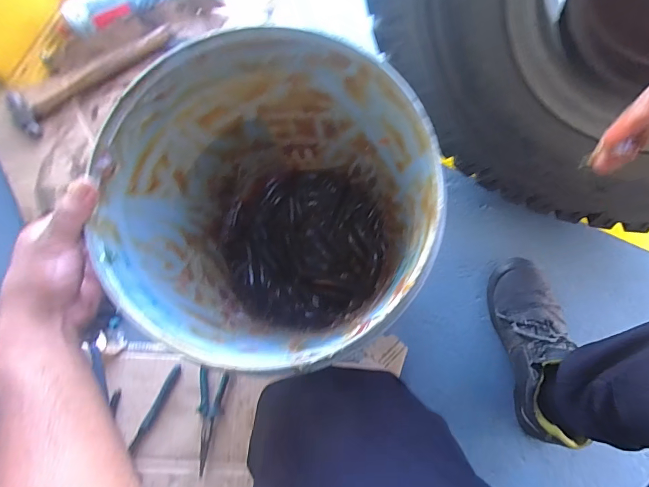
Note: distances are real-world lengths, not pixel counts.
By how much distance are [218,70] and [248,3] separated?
52.3cm

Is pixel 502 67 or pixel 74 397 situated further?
pixel 502 67

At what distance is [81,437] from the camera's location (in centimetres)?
26.6

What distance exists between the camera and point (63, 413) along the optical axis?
10.80 inches

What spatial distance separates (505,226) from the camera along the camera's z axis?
666 millimetres

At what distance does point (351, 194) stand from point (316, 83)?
0.26 meters

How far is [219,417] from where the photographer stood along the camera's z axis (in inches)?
24.92

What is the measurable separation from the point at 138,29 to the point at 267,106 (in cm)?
55.1

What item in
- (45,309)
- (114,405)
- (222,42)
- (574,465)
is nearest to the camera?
(45,309)

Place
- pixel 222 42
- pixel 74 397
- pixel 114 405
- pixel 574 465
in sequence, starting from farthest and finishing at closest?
pixel 114 405
pixel 574 465
pixel 222 42
pixel 74 397

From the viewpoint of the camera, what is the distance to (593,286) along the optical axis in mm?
636

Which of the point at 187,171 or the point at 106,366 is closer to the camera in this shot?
the point at 187,171

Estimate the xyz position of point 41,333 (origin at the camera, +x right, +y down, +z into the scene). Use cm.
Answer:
(-22.0, 7.0, 30.4)

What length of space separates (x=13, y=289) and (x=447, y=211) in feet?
1.96

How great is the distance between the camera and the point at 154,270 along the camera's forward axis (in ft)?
1.30

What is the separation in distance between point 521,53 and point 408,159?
202 mm

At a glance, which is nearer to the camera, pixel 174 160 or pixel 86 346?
pixel 174 160

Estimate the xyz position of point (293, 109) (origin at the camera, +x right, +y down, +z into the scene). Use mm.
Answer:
(-38, -168, 471)

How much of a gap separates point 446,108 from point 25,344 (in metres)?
0.52

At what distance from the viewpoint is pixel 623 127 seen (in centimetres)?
26.6

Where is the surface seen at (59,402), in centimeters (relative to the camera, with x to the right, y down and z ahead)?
(-18.9, 11.3, 27.9)

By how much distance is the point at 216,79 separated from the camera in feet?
1.32

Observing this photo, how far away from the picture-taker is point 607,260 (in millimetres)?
632
